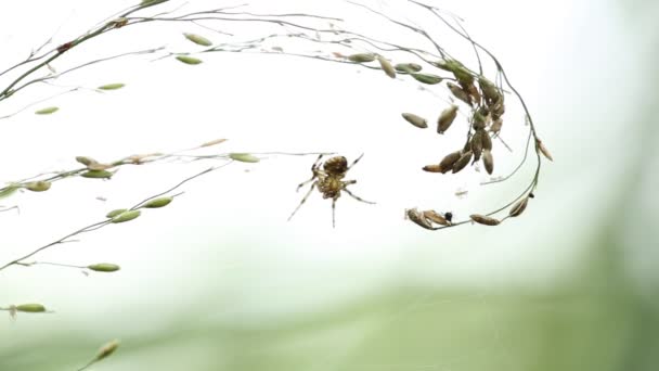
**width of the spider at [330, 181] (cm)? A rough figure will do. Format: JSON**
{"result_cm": 1}

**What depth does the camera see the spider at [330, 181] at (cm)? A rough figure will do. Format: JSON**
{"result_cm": 11}

